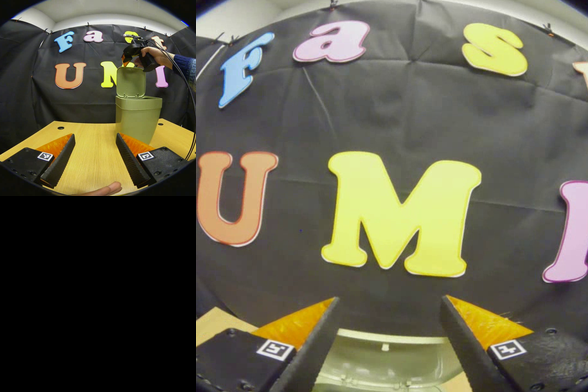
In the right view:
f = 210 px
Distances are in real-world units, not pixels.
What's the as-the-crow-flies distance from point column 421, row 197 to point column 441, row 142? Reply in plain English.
Around 15.0 cm.

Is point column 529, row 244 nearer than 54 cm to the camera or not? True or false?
True

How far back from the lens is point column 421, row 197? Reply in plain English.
It's roughly 45.5 cm from the lens.

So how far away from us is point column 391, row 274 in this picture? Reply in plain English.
Close to 46.5 cm.

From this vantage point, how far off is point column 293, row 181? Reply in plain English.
I'd estimate 46.8 cm.

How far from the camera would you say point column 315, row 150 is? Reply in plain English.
About 46.8 cm.

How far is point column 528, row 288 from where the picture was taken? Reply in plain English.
About 39.3 cm.

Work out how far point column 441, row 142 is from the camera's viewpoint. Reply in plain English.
Maybe 44.2 cm.

